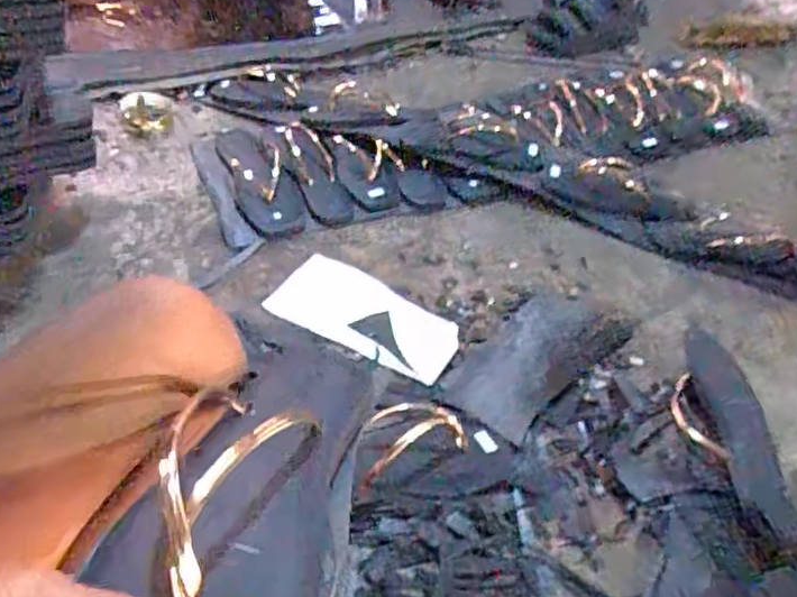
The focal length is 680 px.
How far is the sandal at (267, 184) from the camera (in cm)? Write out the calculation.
Edges: (235, 128), (287, 237)
Physical span ~ 18.4 cm
Span in pixels = sqrt((287 - 235)**2 + (237 - 128)**2) = 121 px
Distance = focal length * physical span / span in pixels = 680 * 18.4 / 121 = 103.4 cm
